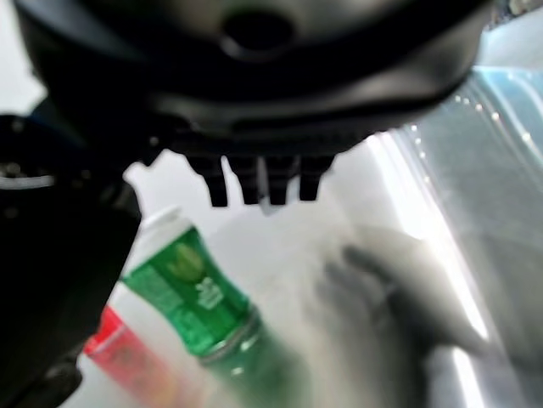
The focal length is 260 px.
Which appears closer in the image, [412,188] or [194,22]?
[194,22]

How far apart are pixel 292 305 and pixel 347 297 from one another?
42mm

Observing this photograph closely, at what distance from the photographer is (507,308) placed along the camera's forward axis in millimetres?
92

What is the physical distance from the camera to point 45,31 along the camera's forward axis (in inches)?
1.72

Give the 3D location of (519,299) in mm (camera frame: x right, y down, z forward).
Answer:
(90, 31, 92)

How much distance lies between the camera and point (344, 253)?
187 mm

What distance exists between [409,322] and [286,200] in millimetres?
76

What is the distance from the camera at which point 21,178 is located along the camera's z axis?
0.06 meters

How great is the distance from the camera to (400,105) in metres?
0.06

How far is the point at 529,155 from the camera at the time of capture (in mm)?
149

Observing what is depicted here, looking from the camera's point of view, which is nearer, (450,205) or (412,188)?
(450,205)

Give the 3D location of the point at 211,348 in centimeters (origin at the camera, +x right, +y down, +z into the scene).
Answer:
(-3.4, 7.7, 14.7)

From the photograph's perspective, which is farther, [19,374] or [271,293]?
[271,293]

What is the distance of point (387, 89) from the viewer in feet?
0.18

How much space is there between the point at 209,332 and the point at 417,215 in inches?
5.85

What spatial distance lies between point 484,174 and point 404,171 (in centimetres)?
8.1

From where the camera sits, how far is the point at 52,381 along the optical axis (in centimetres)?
7.5
